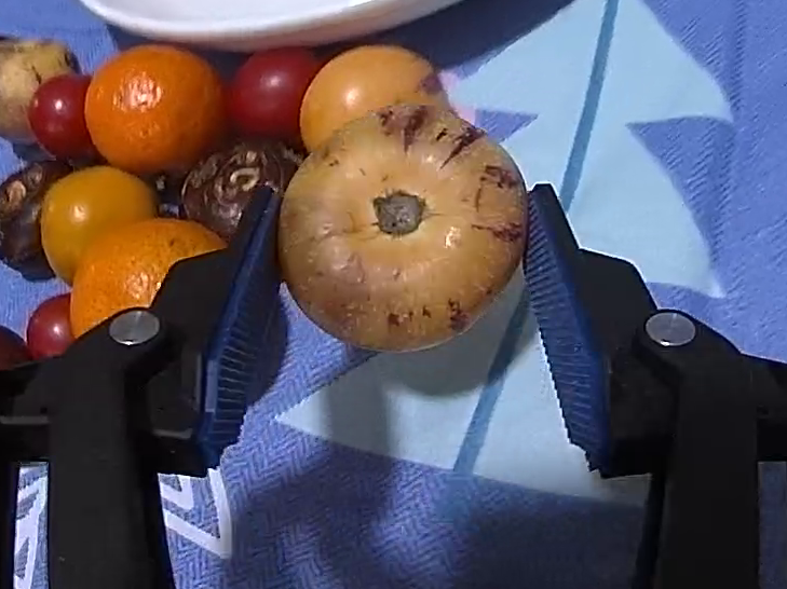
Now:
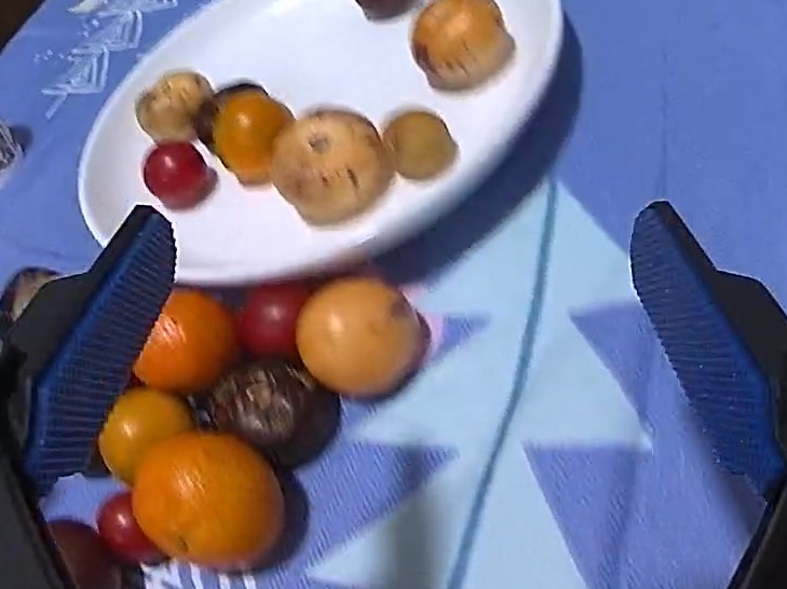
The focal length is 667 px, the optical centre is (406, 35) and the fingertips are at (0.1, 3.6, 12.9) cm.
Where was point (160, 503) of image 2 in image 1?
[101, 304]
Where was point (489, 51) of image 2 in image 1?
out of view
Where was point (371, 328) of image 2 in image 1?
[394, 102]
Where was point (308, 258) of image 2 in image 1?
[317, 14]
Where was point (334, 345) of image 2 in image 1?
[344, 118]
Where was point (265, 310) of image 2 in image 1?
[262, 78]
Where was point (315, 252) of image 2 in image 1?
[327, 10]
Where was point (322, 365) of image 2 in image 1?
[326, 142]
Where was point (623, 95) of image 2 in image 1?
out of view
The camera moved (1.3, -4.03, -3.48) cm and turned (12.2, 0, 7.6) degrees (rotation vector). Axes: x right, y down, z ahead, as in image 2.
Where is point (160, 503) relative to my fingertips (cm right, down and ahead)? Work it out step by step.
Match in image 1: (101, 304)
Lens distortion: too large to triangulate
Depth by eye ≈ 14.8 cm
Right of the camera ≈ -7.1 cm
Down from the camera ≈ 13.6 cm
From the fingertips = (right, down, depth) − fingertips = (-7.1, 13.6, 14.8) − (0.1, 3.6, 12.9) = (-7.2, 10.0, 1.9) cm
Would closing now pinch that exact spot? no
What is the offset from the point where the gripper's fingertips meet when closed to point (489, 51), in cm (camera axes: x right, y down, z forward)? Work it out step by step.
Match in image 1: out of view, so can't triangulate
Depth by eye ≈ 29.4 cm
Right of the camera = (x − centre x) × depth / focal length = (489 − 406) × 29.4 / 667 = 3.7 cm
Down from the camera = (y − centre y) × depth / focal length = (51 − 35) × 29.4 / 667 = 0.7 cm
From the fingertips = (right, down, depth) − fingertips = (3.7, 0.7, 29.4) − (0.1, 3.6, 12.9) = (3.6, -2.9, 16.5) cm
Would closing now pinch that exact spot? no
